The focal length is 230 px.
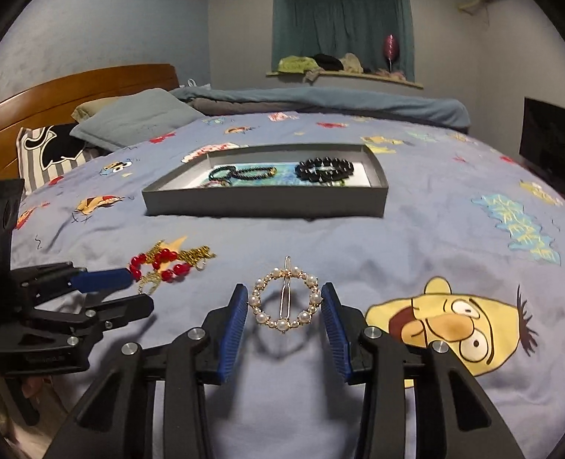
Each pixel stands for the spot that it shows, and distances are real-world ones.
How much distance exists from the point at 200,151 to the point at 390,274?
518 mm

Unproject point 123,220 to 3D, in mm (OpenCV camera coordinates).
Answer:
(-212, -13, 253)

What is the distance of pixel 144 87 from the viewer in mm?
1169

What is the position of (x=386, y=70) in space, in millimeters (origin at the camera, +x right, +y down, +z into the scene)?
(1257, -1940, 2072)

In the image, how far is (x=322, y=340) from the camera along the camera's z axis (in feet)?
0.392

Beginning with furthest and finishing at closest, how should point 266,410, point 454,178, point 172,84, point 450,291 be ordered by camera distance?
point 172,84 > point 454,178 > point 450,291 > point 266,410

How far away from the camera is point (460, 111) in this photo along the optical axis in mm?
831

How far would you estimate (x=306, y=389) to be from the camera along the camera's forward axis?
0.098m

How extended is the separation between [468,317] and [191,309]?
18.8cm

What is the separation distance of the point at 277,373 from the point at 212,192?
18.5cm

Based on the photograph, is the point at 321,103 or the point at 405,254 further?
the point at 321,103

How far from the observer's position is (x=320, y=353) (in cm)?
11.4

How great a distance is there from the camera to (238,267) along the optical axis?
6.76 inches

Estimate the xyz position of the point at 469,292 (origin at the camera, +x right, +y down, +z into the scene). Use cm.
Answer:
(13.5, 4.4, 11.9)

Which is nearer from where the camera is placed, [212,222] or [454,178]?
[212,222]

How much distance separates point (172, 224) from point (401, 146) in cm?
53.5

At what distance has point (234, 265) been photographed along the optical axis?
6.85 inches

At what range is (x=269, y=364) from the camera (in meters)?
0.112

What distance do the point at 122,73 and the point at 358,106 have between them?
150.2 centimetres

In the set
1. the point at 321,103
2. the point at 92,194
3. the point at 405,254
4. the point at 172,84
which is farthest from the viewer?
the point at 172,84

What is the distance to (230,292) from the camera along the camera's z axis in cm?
15.4

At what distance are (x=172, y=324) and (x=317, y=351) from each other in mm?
100

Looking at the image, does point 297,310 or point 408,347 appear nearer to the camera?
point 408,347
